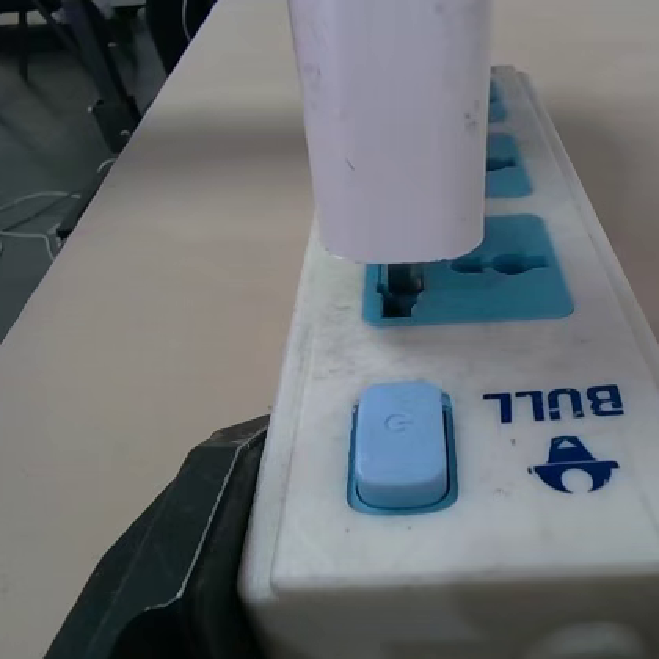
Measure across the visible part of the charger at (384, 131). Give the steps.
Actual span ≈ 2.1 cm
Edge pixels: (305, 131), (487, 131)
Span in the image = 487 − 305 = 182 px
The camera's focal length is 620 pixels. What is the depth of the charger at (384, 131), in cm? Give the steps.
Depth = focal length × actual span / span in the image = 620 × 2.1 / 182 = 7.2 cm
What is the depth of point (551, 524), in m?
0.065
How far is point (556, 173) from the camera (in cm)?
13.3
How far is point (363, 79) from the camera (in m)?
0.064
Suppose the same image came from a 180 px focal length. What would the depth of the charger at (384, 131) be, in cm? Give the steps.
Depth = focal length × actual span / span in the image = 180 × 2.1 / 182 = 2.1 cm
